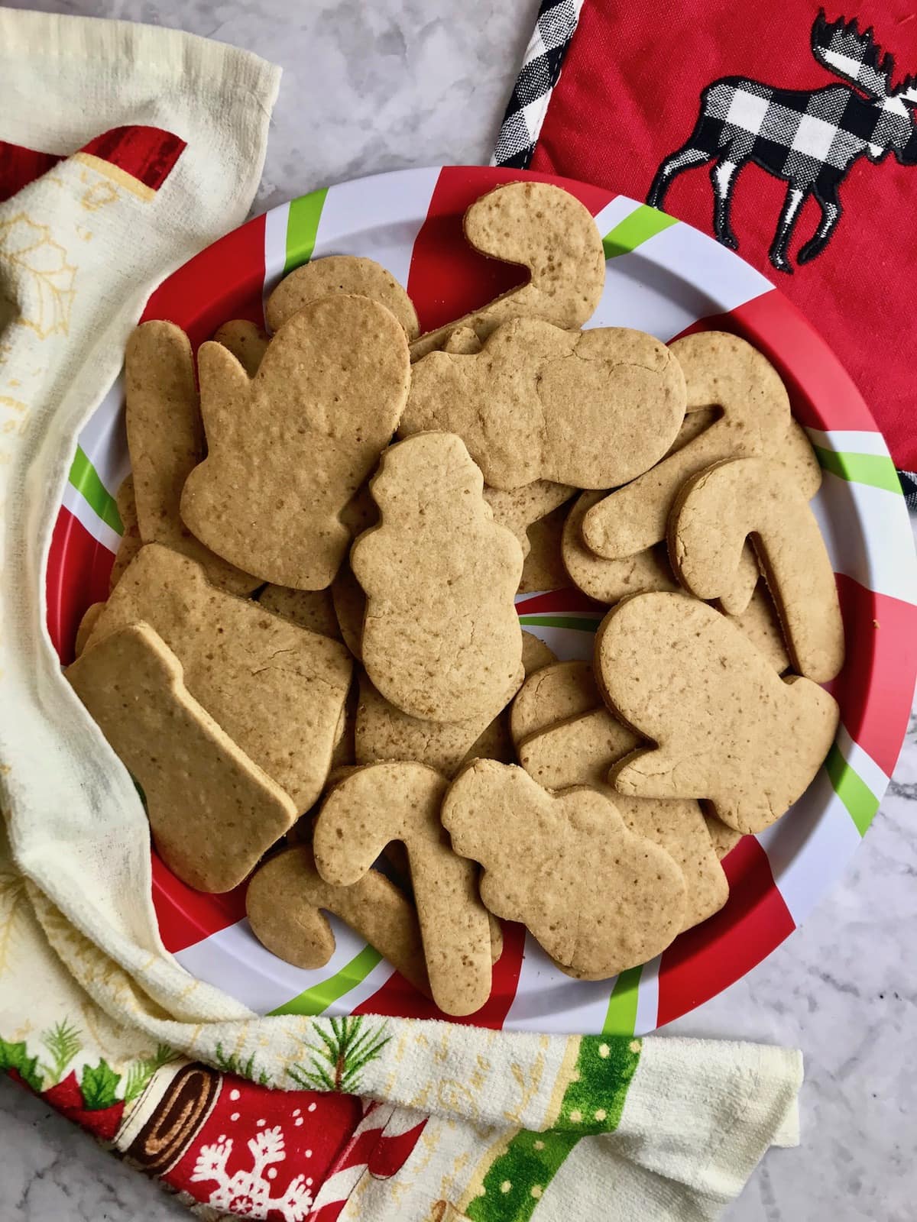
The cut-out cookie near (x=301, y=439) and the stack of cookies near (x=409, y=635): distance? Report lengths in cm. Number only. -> 6.5
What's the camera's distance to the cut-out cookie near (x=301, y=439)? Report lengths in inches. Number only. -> 15.2
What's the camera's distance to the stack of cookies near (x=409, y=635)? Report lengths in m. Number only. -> 0.390
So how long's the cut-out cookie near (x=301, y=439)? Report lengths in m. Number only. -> 0.085
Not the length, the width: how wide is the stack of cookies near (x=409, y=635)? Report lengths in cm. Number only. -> 23.9
